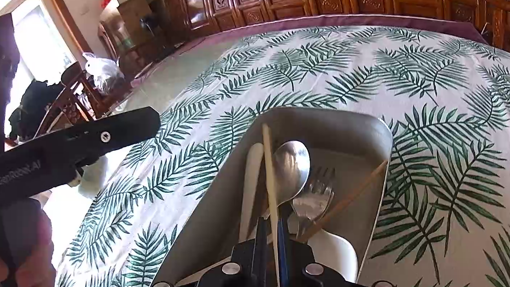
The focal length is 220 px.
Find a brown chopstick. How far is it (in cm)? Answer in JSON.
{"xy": [348, 199], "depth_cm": 17.5}
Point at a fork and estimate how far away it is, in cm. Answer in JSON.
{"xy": [314, 193], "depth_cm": 16.7}
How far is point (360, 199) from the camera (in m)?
0.179
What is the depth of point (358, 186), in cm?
18.6
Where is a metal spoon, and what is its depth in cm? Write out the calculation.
Location: (292, 168)
Edges: (289, 141), (295, 196)
Span in pixels = sqrt((295 - 289)**2 + (196 - 141)**2) = 55 px
Actual span ~ 4.4 cm
Depth = focal length * actual span / span in pixels = 220 * 4.4 / 55 = 17.6 cm
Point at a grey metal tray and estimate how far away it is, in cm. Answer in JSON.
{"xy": [345, 123], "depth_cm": 18.0}
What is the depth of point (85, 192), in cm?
34.8
